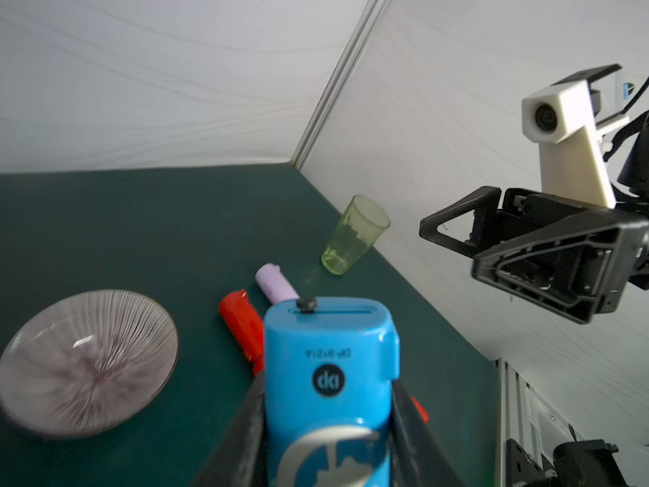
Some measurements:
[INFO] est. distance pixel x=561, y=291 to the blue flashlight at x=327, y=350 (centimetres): 18
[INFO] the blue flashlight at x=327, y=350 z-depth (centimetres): 7
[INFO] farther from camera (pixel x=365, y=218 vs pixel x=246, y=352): pixel x=365, y=218
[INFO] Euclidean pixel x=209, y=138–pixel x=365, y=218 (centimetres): 36
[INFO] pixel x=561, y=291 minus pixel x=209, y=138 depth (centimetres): -39
